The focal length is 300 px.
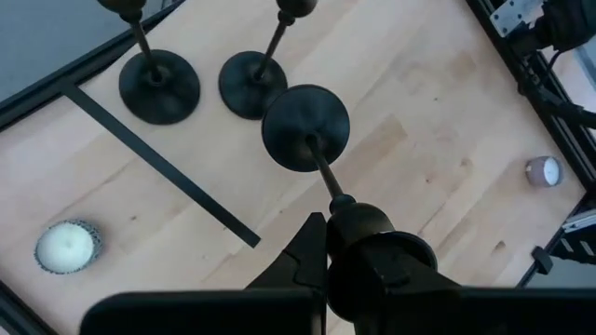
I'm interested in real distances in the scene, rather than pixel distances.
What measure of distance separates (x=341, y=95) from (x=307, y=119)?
7.06 inches

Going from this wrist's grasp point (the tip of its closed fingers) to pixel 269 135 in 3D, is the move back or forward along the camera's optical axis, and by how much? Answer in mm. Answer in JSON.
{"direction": "forward", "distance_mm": 56}

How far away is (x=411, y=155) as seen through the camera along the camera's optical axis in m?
0.527

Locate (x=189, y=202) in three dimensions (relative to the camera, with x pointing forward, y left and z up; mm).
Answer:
(415, 153, -44)

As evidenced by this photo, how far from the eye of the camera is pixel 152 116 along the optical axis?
265 millimetres

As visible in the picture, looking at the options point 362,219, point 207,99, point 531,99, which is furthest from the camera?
point 531,99

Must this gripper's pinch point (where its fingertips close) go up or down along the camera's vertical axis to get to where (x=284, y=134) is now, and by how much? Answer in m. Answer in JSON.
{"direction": "up", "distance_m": 0.039}

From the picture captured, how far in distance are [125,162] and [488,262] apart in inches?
25.12

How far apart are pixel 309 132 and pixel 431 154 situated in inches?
17.31

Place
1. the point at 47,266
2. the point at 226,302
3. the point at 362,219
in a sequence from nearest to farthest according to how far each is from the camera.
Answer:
the point at 226,302
the point at 362,219
the point at 47,266

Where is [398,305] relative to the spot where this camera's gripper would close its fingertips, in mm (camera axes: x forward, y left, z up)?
(-57, -7, -5)

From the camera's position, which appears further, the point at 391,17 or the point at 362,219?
the point at 391,17

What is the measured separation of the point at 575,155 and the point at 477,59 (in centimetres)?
30.6

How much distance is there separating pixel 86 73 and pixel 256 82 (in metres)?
0.250

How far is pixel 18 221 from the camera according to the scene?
1.170 ft

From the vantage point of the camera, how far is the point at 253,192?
29.6cm

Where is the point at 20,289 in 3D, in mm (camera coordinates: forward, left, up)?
(354, 331, -141)

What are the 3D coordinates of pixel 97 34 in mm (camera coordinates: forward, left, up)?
(388, 264, 176)

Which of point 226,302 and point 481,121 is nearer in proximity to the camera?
point 226,302

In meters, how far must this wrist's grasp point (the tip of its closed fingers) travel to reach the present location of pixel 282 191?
0.197

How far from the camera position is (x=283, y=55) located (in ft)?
1.027

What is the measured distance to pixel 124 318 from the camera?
3.6 cm

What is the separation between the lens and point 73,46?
378 millimetres

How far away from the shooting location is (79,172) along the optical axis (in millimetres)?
378

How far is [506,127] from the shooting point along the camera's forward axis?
597mm

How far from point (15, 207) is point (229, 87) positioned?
0.308 m

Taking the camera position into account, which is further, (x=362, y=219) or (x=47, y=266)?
(x=47, y=266)
